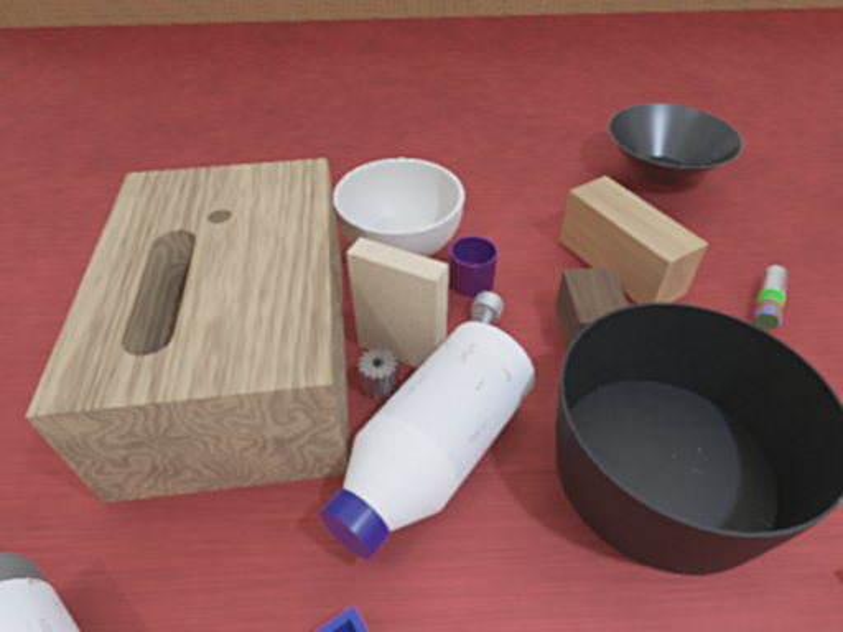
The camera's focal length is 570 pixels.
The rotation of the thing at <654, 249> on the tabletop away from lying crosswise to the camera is 59°.
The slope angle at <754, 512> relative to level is 0°.
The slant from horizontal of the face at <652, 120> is 47°.
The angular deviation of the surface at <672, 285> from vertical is 0°.
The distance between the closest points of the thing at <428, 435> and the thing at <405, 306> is 0.2 inches.
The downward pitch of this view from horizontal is 46°.
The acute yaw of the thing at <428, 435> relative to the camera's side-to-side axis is 53°.
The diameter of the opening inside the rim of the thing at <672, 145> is 4.0 inches.
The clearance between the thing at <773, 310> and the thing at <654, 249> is 1.7 inches.
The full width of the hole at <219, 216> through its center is 0.5 inches.
